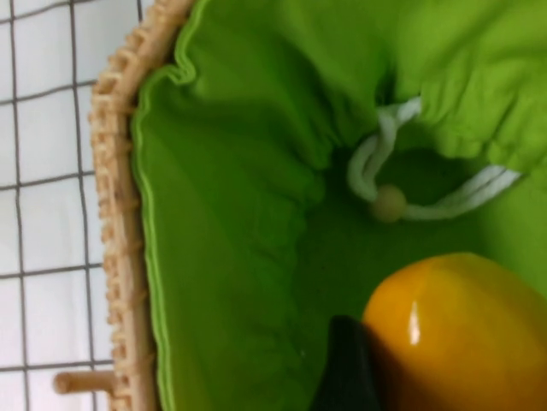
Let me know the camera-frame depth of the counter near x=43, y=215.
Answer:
28.1 cm
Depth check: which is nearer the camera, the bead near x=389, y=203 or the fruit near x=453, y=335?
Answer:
The fruit
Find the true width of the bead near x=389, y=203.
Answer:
1.3 cm
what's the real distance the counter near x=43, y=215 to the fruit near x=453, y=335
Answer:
24.0 cm
